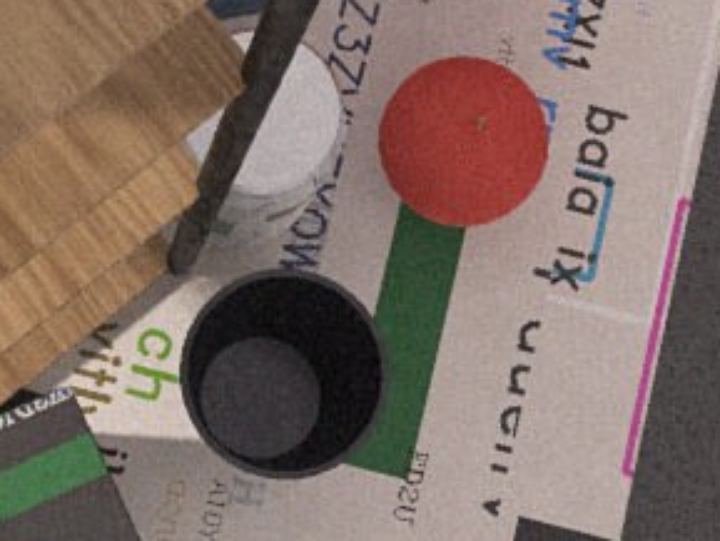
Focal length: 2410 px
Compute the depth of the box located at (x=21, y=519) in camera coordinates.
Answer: Close to 791 millimeters.
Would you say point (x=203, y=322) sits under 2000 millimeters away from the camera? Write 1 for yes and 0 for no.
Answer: 1
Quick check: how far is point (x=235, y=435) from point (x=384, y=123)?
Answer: That's roughly 141 millimeters.
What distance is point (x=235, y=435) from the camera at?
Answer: Maybe 987 millimeters.
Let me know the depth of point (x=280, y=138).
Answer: About 895 millimeters.
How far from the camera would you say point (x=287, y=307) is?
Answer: Close to 948 millimeters.
